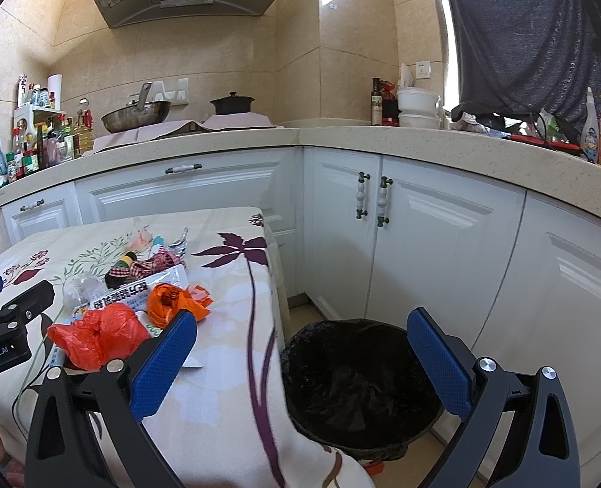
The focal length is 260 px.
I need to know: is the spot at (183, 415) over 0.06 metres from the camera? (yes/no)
yes
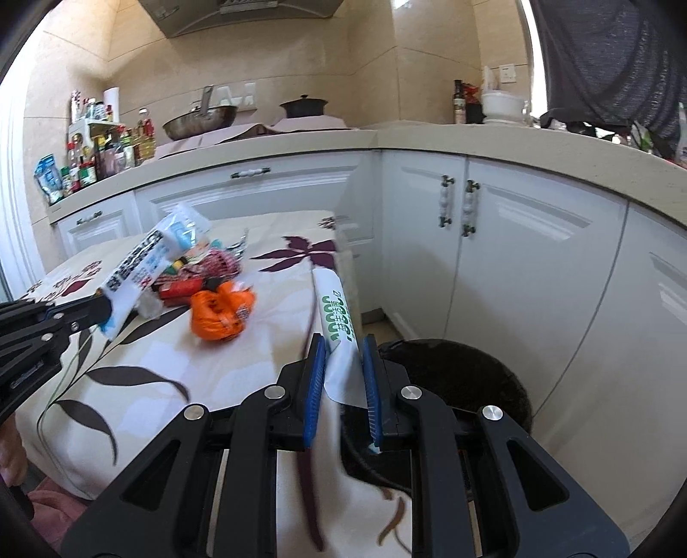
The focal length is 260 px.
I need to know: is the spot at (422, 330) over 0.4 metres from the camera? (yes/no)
yes
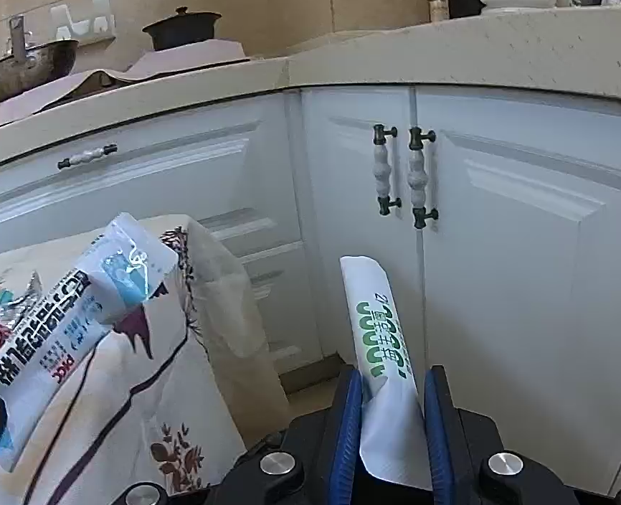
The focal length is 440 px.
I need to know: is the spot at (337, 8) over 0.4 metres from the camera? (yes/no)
yes
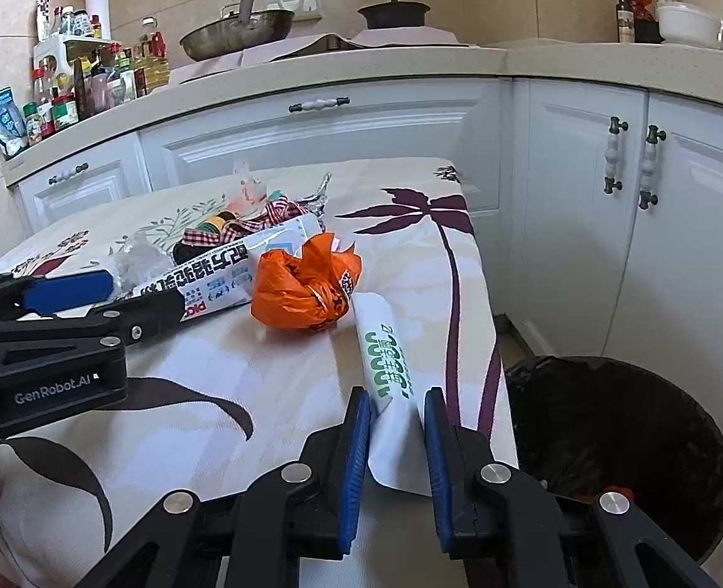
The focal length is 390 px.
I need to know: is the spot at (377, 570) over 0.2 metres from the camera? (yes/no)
no
